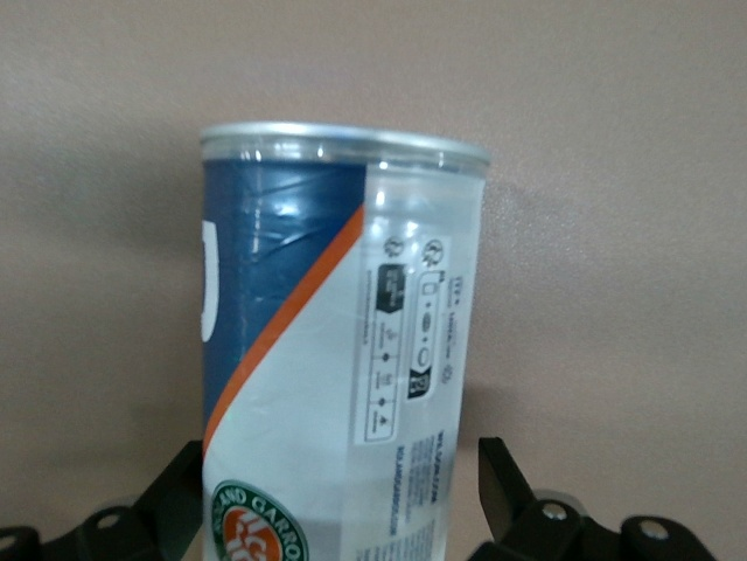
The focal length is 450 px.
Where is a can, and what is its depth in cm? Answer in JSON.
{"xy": [341, 230], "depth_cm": 9.4}
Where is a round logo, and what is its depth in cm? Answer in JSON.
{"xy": [252, 526], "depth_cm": 10.5}
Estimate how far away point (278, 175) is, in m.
0.093
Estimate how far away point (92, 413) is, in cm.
17.0
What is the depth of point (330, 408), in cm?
9.9
